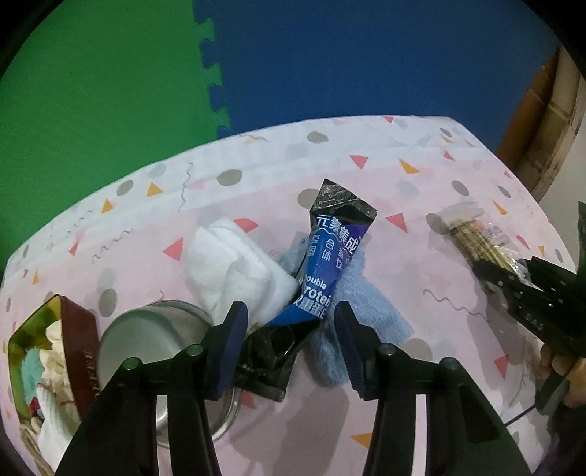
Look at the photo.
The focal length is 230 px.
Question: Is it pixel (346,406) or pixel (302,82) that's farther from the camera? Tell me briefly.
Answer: pixel (302,82)

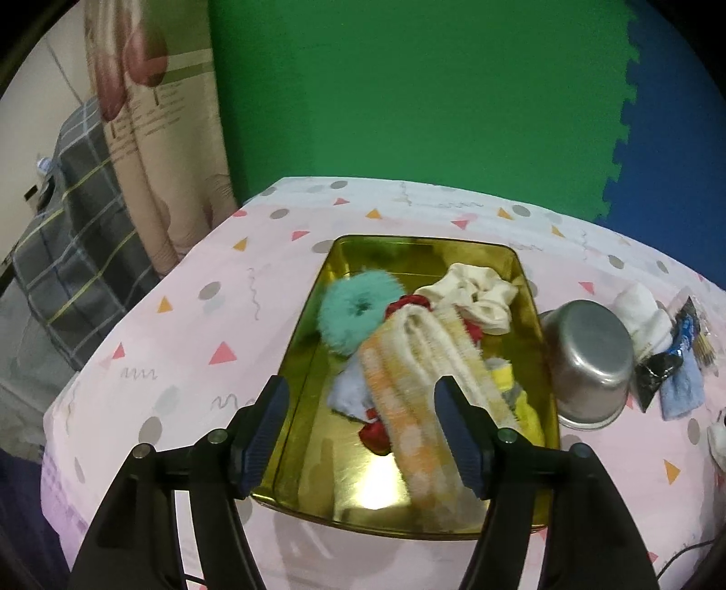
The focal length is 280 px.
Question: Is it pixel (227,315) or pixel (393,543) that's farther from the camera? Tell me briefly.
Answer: pixel (227,315)

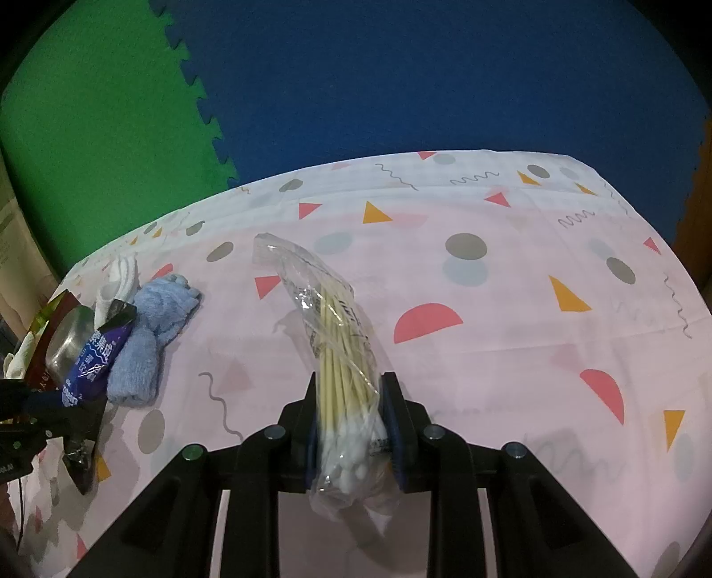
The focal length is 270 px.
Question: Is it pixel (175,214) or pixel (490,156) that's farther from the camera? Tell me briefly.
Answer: pixel (175,214)

